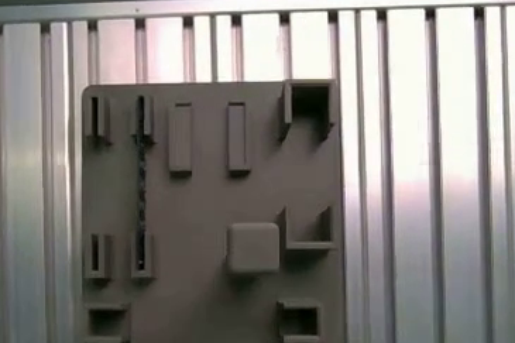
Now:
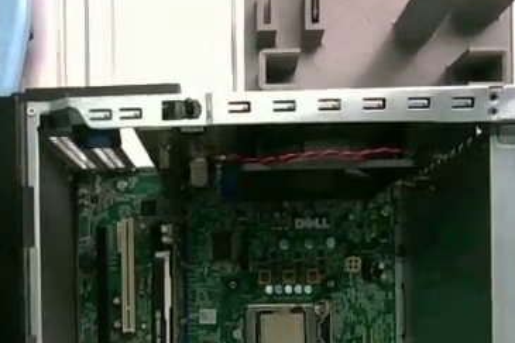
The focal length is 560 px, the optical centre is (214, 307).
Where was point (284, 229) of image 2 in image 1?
out of view
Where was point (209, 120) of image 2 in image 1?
out of view
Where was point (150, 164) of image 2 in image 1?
out of view
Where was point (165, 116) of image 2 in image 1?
out of view
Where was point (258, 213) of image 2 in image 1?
out of view
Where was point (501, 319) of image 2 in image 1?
out of view
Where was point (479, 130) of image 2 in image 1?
out of view
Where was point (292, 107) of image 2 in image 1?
out of view
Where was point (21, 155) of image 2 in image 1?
out of view
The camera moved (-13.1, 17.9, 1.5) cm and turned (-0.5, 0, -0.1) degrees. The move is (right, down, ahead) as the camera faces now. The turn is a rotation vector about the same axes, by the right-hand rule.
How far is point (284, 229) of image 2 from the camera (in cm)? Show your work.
In image 1: out of view, so can't triangulate
Depth ≈ 42.9 cm
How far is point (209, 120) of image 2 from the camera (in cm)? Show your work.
In image 1: out of view, so can't triangulate
Depth ≈ 27.3 cm
